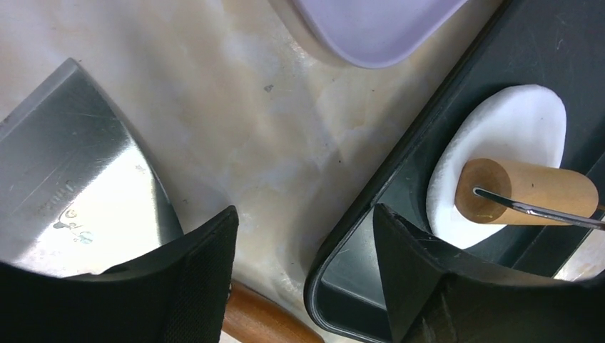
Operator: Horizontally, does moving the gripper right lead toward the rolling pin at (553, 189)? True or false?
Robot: true
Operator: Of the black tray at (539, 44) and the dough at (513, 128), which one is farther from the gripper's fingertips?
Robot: the black tray
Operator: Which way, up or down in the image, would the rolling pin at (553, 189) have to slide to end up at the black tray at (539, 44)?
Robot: up
